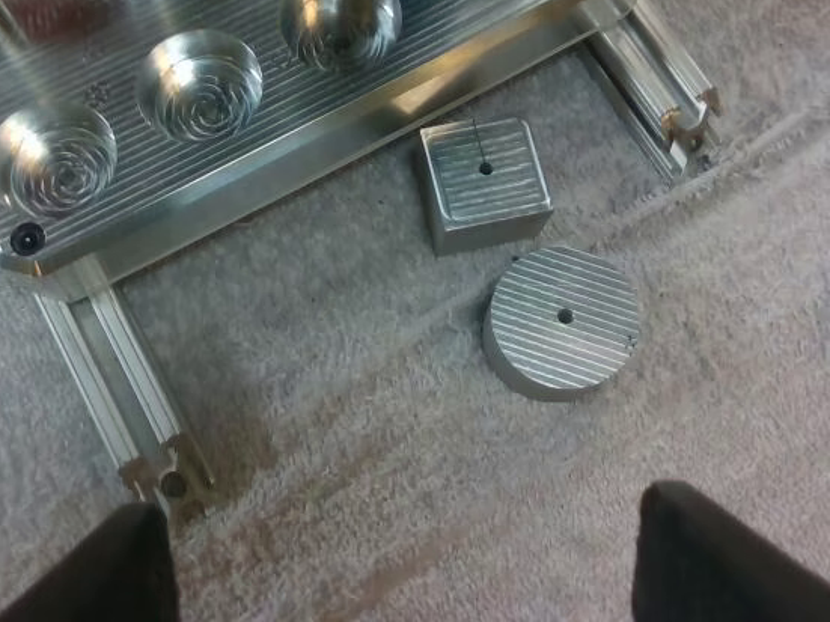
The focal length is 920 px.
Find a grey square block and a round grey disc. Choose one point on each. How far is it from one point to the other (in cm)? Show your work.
Grey square block: pixel (484, 181), depth ~ 31.8 cm
Round grey disc: pixel (564, 312), depth ~ 30.6 cm
Gap in the image plane ~ 5.2 cm
Depth gap = 31.8 - 30.6 = 1.2 cm
Distance = sqrt(gap in the image plane**2 + depth gap**2) = sqrt(5.2**2 + 1.2**2) = 5.3 cm
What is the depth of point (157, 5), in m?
0.306
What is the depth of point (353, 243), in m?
0.342
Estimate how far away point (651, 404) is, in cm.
32.3
